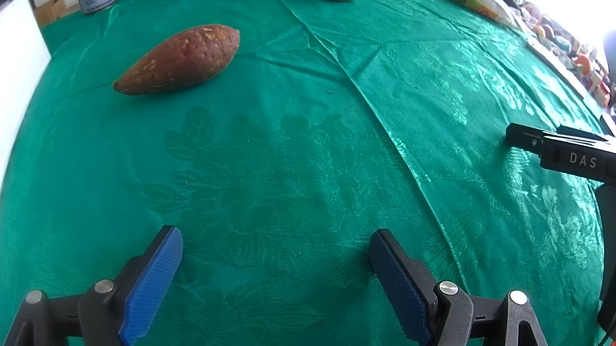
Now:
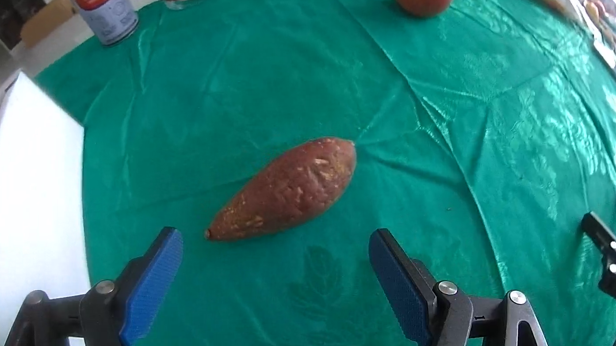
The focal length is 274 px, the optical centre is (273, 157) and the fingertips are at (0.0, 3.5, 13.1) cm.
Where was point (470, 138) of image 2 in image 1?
[358, 58]
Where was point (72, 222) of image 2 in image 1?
[15, 113]
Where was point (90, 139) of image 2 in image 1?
[53, 64]
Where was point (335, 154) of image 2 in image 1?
[220, 28]
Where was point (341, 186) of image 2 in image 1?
[221, 50]
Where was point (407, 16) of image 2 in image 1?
out of view
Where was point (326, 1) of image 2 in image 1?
out of view
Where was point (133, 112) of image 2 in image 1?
[92, 46]
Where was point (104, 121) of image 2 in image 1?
[68, 53]
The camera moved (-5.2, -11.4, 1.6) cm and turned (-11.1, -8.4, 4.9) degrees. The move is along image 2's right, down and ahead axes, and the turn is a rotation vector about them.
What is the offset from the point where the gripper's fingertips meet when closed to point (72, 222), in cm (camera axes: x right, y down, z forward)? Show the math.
In image 1: (15, 113)
Lens distortion: too large to triangulate
Depth: about 17.4 cm
Right of the camera: about -16.4 cm
Down from the camera: about 5.3 cm
From the fingertips = (right, down, depth) - fingertips = (-16.4, 5.3, 17.4) - (0.0, 3.5, 13.1) = (-16.4, 1.8, 4.3) cm
Would closing now pinch that exact spot? no
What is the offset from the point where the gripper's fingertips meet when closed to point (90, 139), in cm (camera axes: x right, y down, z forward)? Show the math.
In image 1: (53, 64)
Lens distortion: too large to triangulate
Depth: about 21.9 cm
Right of the camera: about -17.6 cm
Down from the camera: about -1.7 cm
From the fingertips = (right, down, depth) - fingertips = (-17.6, -1.7, 21.9) - (0.0, 3.5, 13.1) = (-17.6, -5.2, 8.8) cm
Would closing now pinch that exact spot? no
